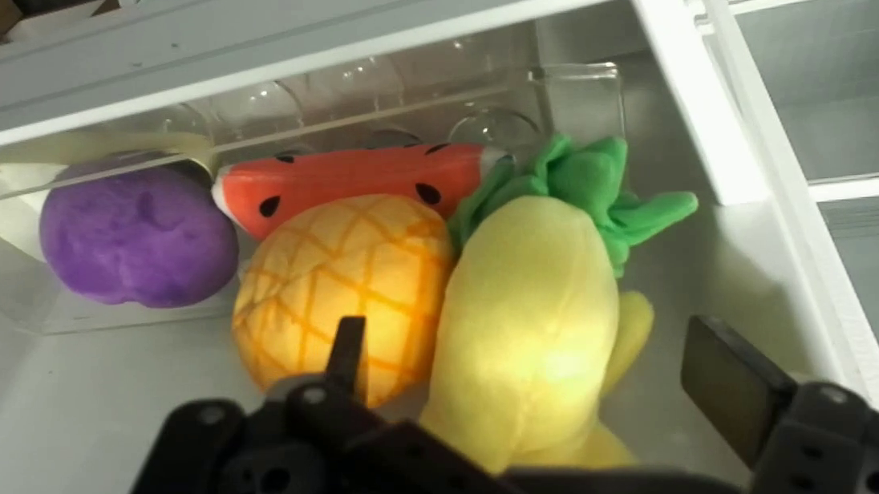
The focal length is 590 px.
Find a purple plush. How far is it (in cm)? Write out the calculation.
Position in the image: (139, 236)
Edges: (46, 262), (231, 223)
Size in pixels = √((231 - 46)² + (262 - 223)²) = 189 px
Actual size ≈ 8.1 cm
Distance from the camera = focal length × actual size / size in pixels = 590 × 8.1 / 189 = 25.3 cm
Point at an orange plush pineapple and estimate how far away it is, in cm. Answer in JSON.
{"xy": [375, 285], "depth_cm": 19.2}
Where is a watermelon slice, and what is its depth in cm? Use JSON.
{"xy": [343, 182], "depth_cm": 25.4}
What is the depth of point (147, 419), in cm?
32.6
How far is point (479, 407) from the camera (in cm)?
16.4
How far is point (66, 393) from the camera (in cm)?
36.3
